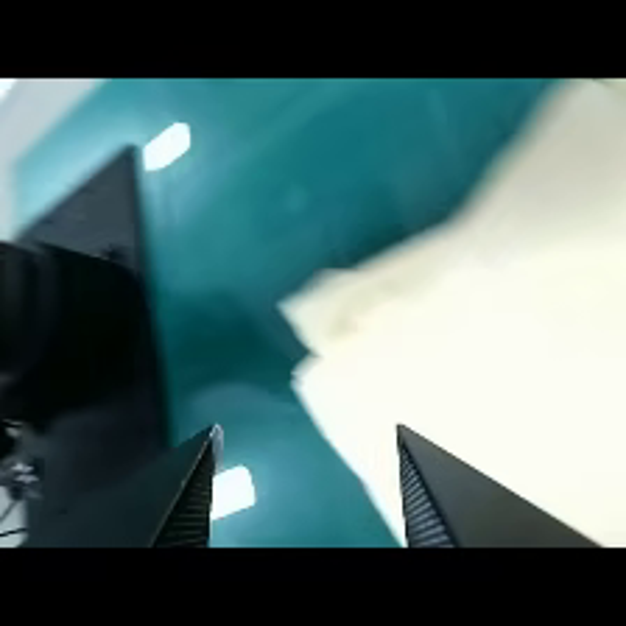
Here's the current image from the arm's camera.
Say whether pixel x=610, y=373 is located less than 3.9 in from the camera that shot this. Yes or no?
no
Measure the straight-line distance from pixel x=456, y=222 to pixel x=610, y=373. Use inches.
Roughly 3.8 in in a straight line.
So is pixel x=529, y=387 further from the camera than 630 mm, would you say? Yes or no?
no
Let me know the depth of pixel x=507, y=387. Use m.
Around 0.265 m.
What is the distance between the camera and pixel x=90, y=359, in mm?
Its depth is about 451 mm.
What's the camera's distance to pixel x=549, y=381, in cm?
Roughly 25.4 cm from the viewpoint.
